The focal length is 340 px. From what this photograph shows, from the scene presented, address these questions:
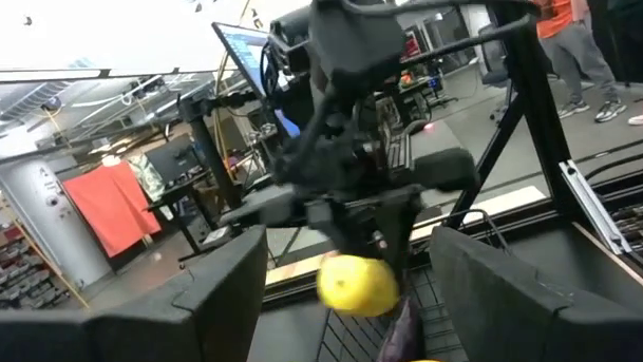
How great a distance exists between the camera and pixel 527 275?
0.234 ft

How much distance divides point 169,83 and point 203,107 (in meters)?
5.29

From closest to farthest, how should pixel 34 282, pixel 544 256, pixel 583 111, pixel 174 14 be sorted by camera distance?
pixel 544 256, pixel 583 111, pixel 174 14, pixel 34 282

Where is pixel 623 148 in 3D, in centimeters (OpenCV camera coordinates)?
(210.8, -22.9, 237.2)

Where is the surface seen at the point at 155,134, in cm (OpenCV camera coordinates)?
(-280.0, -78.6, 573.1)

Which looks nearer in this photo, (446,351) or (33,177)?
(446,351)

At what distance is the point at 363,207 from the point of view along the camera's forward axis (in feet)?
0.91

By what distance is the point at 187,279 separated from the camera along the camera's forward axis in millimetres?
68

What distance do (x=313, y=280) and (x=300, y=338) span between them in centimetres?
17.2

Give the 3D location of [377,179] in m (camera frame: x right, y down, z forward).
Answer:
(0.044, -0.001, 0.270)

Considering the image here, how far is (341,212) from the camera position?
286 millimetres

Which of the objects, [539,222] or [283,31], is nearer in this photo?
[283,31]

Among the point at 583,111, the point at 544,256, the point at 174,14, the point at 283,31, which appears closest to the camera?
the point at 283,31

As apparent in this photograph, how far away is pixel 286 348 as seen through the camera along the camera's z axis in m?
0.58

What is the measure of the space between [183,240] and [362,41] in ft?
18.78

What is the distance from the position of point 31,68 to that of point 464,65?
5367 mm

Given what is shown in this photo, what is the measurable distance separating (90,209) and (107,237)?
506mm

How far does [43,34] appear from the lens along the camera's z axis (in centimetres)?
360.3

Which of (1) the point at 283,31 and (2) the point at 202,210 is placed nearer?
(1) the point at 283,31

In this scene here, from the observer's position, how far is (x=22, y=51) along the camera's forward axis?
3.51 m

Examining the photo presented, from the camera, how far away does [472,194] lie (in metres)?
0.57

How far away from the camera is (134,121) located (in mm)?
5624

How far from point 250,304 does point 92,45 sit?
502.5cm
